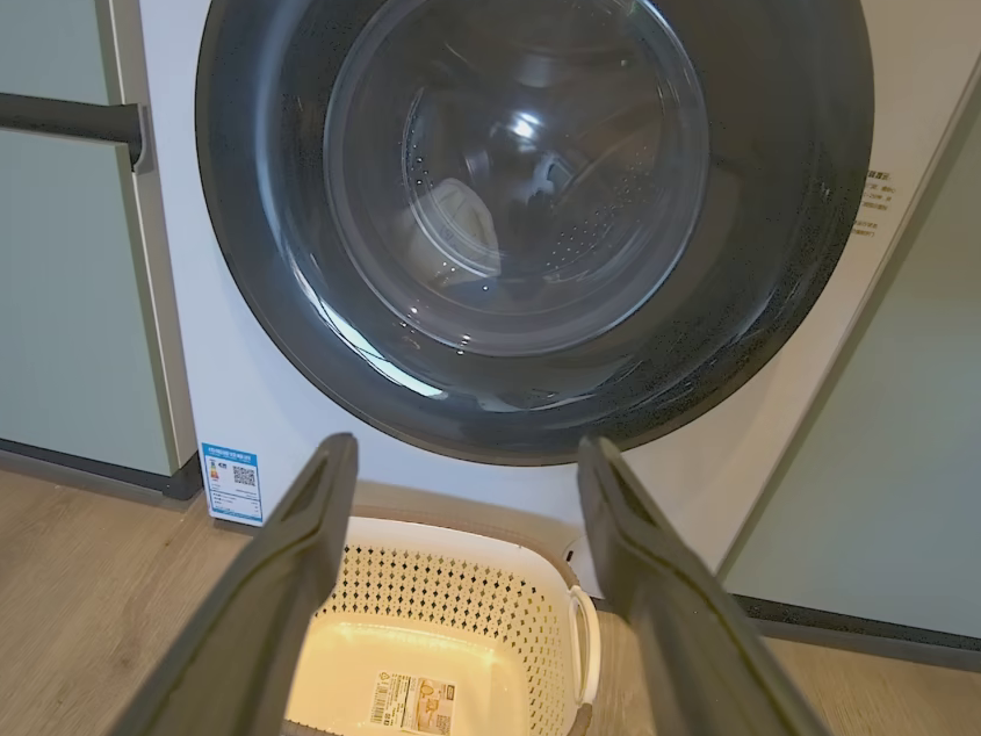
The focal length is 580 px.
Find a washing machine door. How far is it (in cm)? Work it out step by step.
Position in the image: (769, 197)
Edges: (209, 215), (856, 215)
Apparent span = 856 − 209 = 647 px
Actual span ≈ 48.5 cm
Depth = focal length × actual span / apparent span = 580 × 48.5 / 647 = 43.5 cm
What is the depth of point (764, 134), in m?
0.384
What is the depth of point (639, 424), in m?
0.490
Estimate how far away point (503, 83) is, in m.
0.444
